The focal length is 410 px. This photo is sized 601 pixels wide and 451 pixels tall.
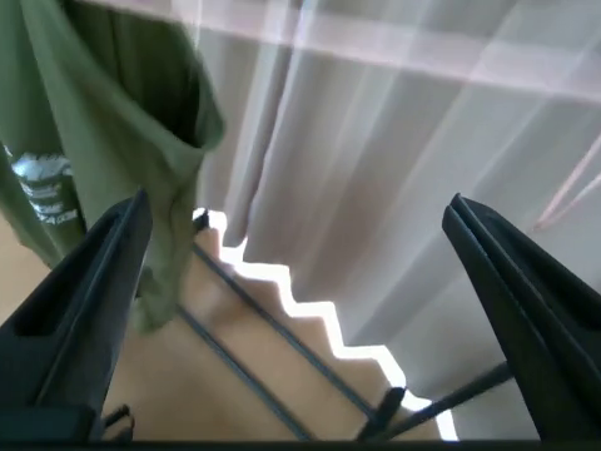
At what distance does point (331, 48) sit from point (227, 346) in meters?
0.679

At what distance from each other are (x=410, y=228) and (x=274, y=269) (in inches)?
17.18

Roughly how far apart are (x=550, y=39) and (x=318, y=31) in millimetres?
298

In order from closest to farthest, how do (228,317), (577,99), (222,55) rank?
(577,99) → (222,55) → (228,317)

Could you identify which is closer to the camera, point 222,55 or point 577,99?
point 577,99

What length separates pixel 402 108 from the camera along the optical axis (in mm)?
623

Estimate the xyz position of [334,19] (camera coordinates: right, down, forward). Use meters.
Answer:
(0.048, -0.293, 0.589)

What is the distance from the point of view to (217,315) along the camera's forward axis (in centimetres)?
99.0

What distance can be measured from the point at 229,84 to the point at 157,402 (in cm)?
67.7

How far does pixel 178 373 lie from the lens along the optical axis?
2.942 feet

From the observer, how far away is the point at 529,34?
484 millimetres

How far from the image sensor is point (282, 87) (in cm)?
71.3

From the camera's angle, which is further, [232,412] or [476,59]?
[232,412]

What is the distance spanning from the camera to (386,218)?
0.781 metres

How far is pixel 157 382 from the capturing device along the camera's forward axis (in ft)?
2.894

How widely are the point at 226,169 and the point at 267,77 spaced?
0.275 metres

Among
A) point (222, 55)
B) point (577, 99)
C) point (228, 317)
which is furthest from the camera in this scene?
point (228, 317)

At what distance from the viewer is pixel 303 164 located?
0.797 m

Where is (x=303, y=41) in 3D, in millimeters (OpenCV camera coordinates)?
(4, -284, 637)

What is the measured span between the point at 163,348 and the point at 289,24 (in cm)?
72.3

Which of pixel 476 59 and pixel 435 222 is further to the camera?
pixel 435 222

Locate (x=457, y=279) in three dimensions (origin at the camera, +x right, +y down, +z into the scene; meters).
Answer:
(0.286, 0.100, 0.773)

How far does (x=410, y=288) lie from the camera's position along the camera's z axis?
0.867 m
